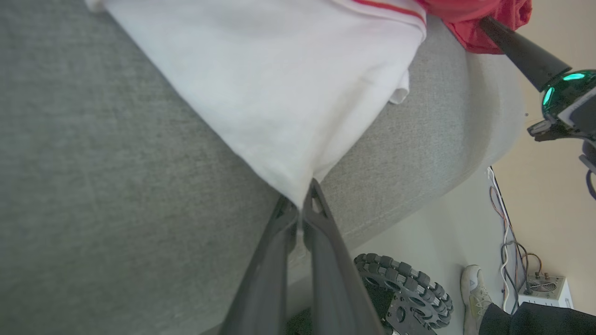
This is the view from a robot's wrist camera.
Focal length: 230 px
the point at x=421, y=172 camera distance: 0.16 m
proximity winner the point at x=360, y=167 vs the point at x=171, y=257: the point at x=171, y=257
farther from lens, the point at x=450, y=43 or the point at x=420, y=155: the point at x=450, y=43
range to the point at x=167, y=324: 0.07 m
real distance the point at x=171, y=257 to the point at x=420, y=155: 0.16 m
